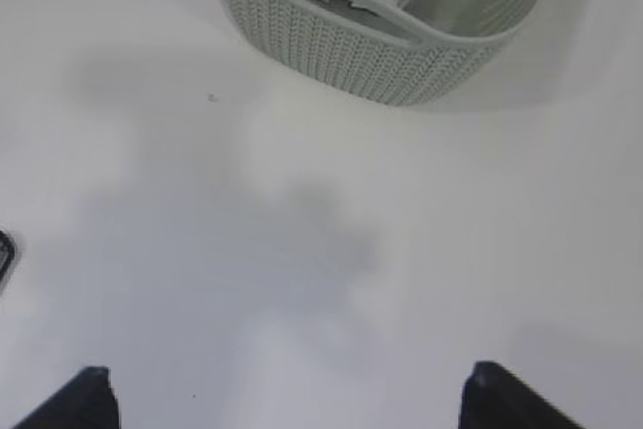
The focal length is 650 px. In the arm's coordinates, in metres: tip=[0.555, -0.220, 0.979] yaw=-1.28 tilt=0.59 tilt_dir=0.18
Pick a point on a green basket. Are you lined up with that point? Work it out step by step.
Green basket: pixel (383, 53)
Spot straight below the gripper: (250, 365)
Error right in the image ~ 0.055 m
Error up in the image ~ 0.135 m
Image right, in the arm's axes = (cos(yaw), sin(yaw)) = (cos(-1.28), sin(-1.28)) = (0.287, -0.958)
Image up, in the arm's axes = (-sin(yaw), cos(yaw)) = (0.958, 0.287)
Move = error right * image right + error up * image up = 0.055 * (0.287, -0.958) + 0.135 * (0.958, 0.287) = (0.145, -0.014) m
New position = tip + move = (0.555, -0.220) + (0.145, -0.014) = (0.700, -0.234) m
Length of the move = sqrt(0.145**2 + (-0.014)**2) = 0.146 m
Lined up (within 0.02 m)? 0.146 >= 0.02, so no
